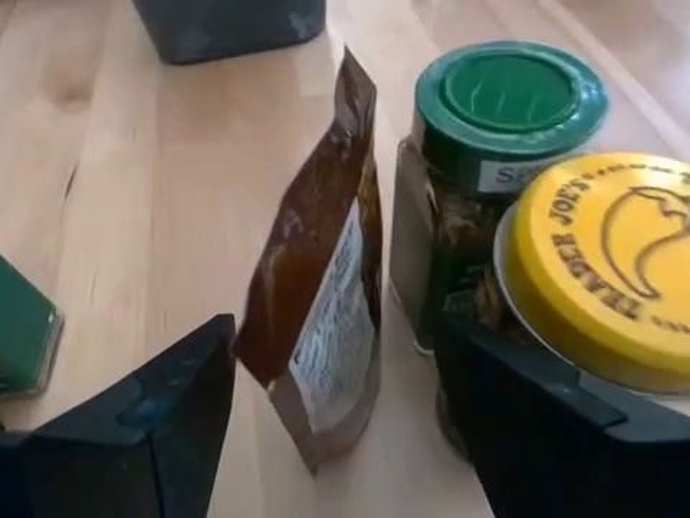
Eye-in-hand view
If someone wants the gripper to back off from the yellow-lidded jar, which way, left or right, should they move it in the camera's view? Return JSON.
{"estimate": "left"}
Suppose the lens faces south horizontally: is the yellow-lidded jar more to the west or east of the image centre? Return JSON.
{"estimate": "west"}
